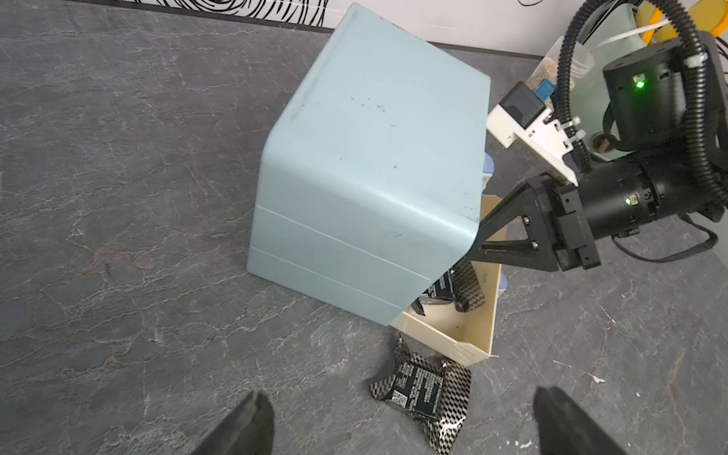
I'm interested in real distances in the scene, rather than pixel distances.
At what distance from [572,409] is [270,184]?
0.595 ft

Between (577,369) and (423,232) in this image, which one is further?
(577,369)

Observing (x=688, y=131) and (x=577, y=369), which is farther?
(x=577, y=369)

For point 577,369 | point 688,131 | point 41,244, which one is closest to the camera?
point 688,131

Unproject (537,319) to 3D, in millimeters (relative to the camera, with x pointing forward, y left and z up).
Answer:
(403, -198, -96)

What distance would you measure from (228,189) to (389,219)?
0.211 meters

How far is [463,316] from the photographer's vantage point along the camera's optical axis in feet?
1.215

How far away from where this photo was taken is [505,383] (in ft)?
1.174

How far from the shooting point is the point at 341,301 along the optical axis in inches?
12.62

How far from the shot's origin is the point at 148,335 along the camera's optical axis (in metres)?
0.294

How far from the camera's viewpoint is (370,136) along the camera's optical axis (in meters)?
0.221

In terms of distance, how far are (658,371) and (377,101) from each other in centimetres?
46.2

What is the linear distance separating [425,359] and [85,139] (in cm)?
35.7

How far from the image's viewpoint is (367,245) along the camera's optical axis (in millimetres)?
242

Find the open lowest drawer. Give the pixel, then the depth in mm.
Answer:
[454,341], 313 mm

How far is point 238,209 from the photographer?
36.0cm

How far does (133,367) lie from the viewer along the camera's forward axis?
11.16 inches

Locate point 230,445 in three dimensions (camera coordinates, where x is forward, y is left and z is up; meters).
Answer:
(0.080, 0.026, -0.040)
